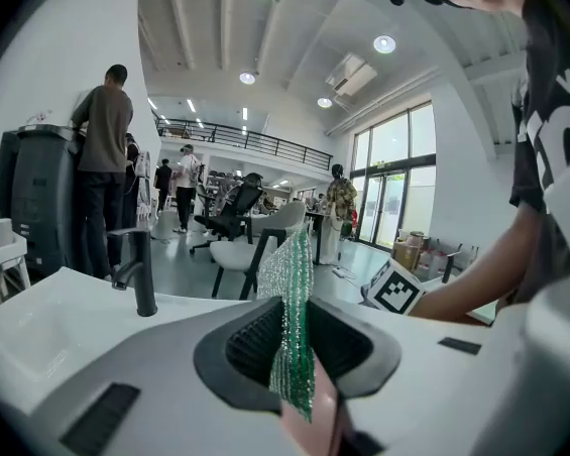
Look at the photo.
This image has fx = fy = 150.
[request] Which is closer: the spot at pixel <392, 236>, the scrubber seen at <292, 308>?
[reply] The scrubber seen at <292, 308>
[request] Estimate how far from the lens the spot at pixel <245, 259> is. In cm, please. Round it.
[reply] 74 cm
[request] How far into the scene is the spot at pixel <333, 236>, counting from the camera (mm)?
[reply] 2214 mm
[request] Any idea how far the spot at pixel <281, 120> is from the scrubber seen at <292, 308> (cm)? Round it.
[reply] 664 cm
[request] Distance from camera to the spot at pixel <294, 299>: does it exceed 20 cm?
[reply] No
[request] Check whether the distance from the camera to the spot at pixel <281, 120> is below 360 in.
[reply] Yes
